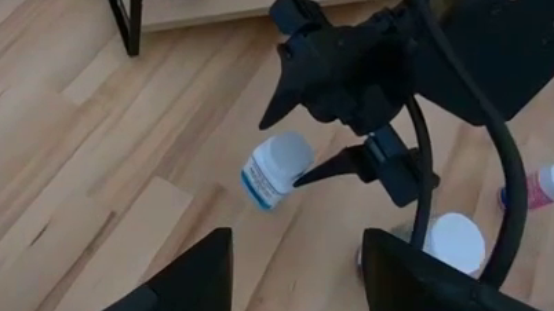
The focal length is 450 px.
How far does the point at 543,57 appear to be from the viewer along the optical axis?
20.8cm

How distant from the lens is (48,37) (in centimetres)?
43.8

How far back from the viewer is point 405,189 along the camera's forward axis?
29.8 cm

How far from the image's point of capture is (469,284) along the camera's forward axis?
75 mm

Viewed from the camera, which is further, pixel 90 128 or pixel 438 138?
pixel 438 138

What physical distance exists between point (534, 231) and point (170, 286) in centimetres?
56.8

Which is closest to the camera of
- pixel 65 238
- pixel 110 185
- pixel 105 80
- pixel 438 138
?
pixel 65 238

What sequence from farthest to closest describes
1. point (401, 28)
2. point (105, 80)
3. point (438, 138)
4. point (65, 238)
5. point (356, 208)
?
point (438, 138) → point (356, 208) → point (105, 80) → point (65, 238) → point (401, 28)

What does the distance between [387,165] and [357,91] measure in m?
0.063

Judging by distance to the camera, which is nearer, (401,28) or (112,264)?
(401,28)

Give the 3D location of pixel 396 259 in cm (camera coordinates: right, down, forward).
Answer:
(2.3, 2.0, 8.6)

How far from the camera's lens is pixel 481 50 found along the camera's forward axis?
0.694 ft

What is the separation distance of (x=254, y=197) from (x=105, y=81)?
18.6 centimetres

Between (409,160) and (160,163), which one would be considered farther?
(160,163)

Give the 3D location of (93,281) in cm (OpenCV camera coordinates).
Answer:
(-15.4, 10.5, 36.2)

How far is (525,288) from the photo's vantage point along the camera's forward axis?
498mm

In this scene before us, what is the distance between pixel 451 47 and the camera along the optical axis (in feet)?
0.687

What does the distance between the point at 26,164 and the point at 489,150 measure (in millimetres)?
517

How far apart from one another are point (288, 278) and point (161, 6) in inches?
11.47

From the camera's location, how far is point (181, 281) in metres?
0.074

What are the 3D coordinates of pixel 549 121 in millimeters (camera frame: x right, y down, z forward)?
(370, -46, 619)

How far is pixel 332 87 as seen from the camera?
264 millimetres

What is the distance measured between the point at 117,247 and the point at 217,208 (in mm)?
96
